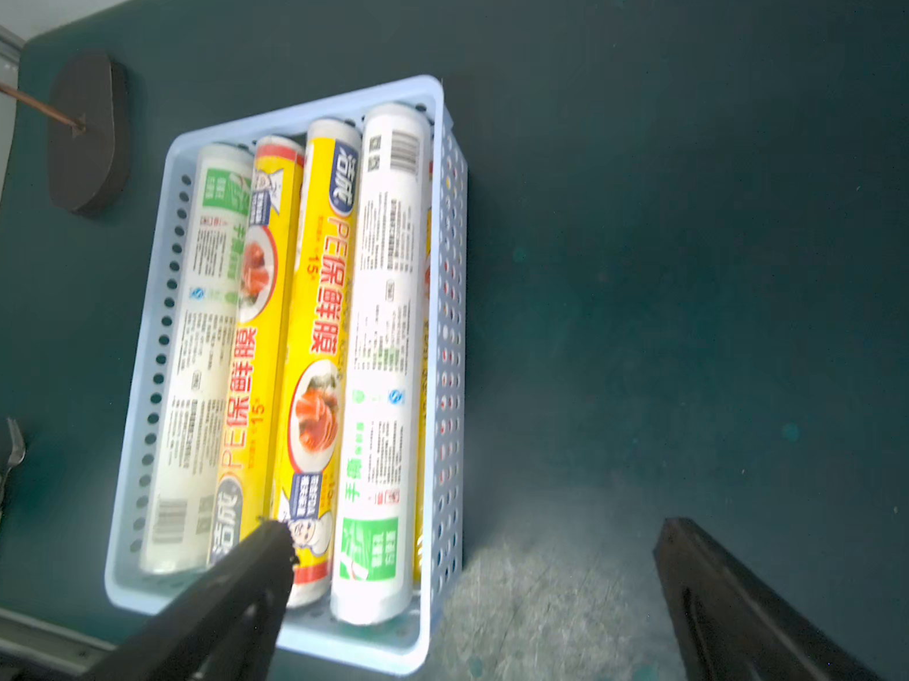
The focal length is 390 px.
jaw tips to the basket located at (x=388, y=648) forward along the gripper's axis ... 5.5 cm
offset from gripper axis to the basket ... 4.2 cm to the left, 15.4 cm down
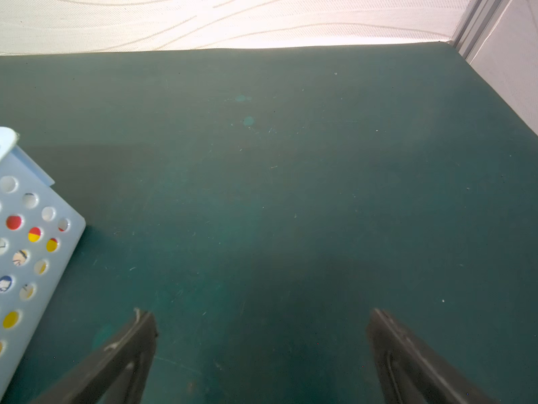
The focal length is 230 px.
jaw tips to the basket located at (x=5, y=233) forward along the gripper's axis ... 4.5 cm
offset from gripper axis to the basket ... 14.5 cm to the left, 1.3 cm up
